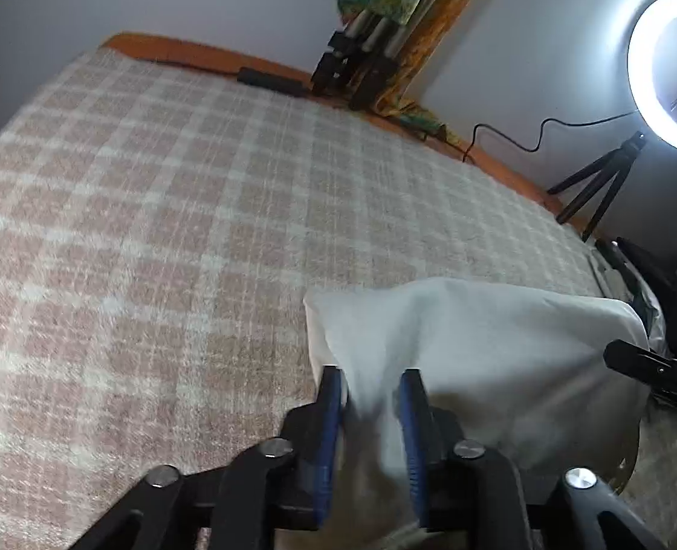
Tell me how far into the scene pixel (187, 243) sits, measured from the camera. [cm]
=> Around 19.8 cm.
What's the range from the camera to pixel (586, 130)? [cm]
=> 45.2 cm, roughly.
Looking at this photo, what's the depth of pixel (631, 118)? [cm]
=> It's about 40.8 cm away.
